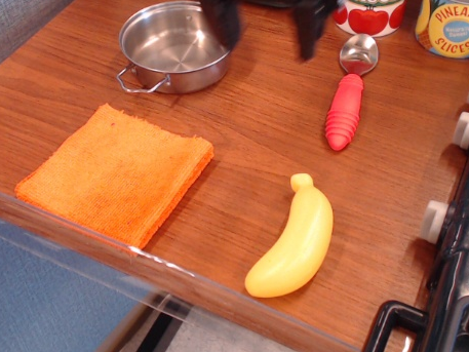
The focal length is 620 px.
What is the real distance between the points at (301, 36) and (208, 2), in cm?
6.1
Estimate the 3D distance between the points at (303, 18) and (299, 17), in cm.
0.3
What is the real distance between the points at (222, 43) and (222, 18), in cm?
2.2
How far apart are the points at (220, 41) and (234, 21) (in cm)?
1.7
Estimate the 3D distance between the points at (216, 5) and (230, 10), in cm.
2.1
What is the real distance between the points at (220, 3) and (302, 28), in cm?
5.5
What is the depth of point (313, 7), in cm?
35.8
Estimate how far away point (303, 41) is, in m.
0.383
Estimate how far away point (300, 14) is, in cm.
36.6
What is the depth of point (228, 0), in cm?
39.9
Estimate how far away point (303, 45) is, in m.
0.386
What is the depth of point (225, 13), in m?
0.398
